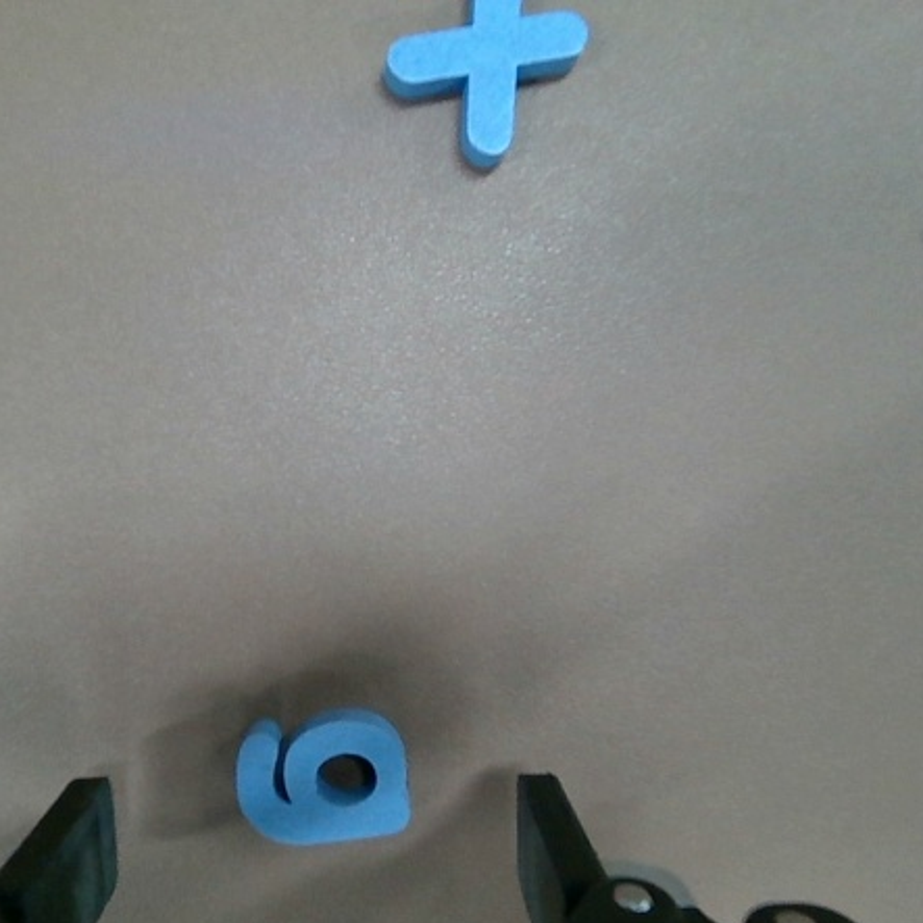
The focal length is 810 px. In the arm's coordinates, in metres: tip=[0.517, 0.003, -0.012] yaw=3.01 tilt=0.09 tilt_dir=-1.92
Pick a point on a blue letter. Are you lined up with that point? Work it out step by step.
Blue letter: pixel (326, 782)
Where the gripper would land: (315, 796)
Error right in the image ≈ 0.002 m
Error up in the image ≈ 0.004 m
Image right, in the arm's axes = (cos(yaw), sin(yaw)) = (cos(3.01), sin(3.01)) = (-0.991, 0.131)
Image up, in the arm's axes = (-sin(yaw), cos(yaw)) = (-0.131, -0.991)
Move = error right × image right + error up × image up = 0.002 × (-0.991, 0.131) + 0.004 × (-0.131, -0.991) = (-0.003, -0.004) m
Target = tip + move = (0.517, 0.003) + (-0.003, -0.004) = (0.514, -0.001) m
Distance to move = √((-0.003)² + (-0.004)²) = 0.005 m
Lined up (within 0.02 m)? 0.005 < 0.02, so yes
